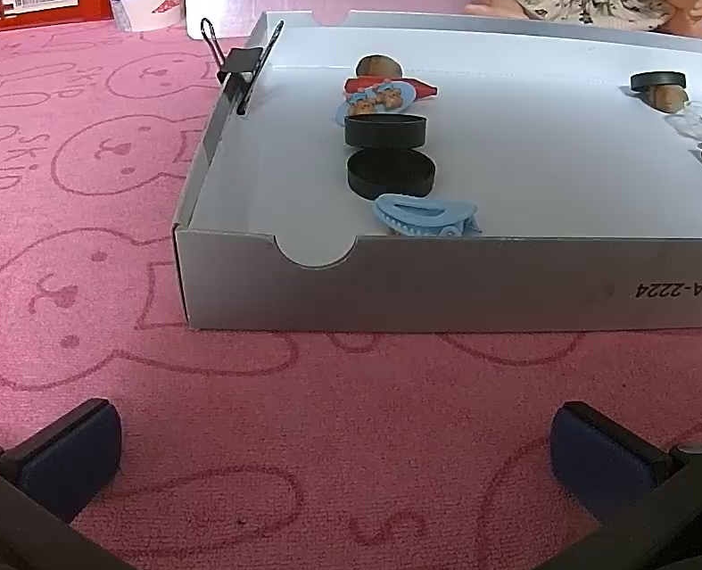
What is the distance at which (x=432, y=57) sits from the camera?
36.1cm

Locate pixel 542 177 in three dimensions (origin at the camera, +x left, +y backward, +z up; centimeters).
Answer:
(-8.1, -26.9, 4.5)

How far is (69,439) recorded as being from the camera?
115 millimetres

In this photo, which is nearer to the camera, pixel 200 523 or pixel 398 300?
pixel 200 523

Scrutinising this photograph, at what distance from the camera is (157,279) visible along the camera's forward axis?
21.3cm

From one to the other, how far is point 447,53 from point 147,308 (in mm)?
243

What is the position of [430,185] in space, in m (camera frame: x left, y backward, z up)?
(-0.031, -0.256, 0.039)

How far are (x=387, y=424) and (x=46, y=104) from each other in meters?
0.28

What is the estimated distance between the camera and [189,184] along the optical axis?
19.2cm

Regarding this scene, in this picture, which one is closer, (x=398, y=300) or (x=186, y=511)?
(x=186, y=511)

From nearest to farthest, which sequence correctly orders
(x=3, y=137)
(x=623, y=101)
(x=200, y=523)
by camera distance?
(x=200, y=523) < (x=3, y=137) < (x=623, y=101)

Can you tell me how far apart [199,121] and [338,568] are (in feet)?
0.78

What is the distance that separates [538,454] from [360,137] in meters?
0.15

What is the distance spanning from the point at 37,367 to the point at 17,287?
42mm

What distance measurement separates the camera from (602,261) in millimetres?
177

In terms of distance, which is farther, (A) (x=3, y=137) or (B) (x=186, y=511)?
(A) (x=3, y=137)

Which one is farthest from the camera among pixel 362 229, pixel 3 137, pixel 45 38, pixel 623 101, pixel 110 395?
pixel 45 38

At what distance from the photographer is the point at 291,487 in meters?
0.15

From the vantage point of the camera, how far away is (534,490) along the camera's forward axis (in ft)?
0.50

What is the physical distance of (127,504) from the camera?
0.14m

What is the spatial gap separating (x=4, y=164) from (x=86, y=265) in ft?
0.34

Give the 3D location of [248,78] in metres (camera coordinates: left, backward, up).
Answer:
(0.045, -0.278, 0.090)

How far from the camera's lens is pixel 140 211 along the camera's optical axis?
0.25 metres
